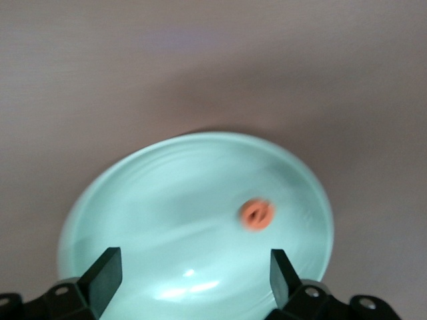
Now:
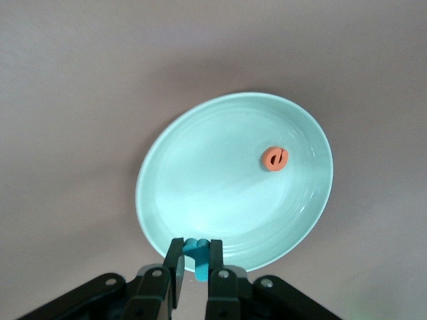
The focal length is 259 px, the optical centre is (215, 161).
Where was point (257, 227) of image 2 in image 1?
[231, 294]
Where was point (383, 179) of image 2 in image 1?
[400, 249]
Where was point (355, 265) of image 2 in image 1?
out of view
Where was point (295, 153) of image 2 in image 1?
[284, 209]
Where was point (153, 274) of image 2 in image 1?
on the gripper
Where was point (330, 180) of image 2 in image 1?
[327, 250]
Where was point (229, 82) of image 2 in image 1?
[201, 115]
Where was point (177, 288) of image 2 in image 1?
on the gripper
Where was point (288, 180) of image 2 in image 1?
[273, 242]
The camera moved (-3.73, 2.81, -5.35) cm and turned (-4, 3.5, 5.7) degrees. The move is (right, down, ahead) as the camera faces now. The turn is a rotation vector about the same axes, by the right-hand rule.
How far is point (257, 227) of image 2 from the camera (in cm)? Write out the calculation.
In image 1: (231, 294)
Lens distortion: small
Corrected for the turn = (231, 294) rotated by (4, -3.5, -5.7) degrees = (227, 270)
Parallax in y = 270 - 227 = 43 px
Pixels from centre = 270 - 161 = 109 px
Depth = (focal length · move down - pixels from centre · move ahead) / parallax = (259 · 2.81 - 109 · (-5.35)) / 43 = (727.79 - (-583.15)) / 43 = 1310.94 / 43 = 30.5 cm
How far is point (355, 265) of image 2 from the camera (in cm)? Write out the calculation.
In image 1: out of view, so can't triangulate
Depth ≈ 37.0 cm
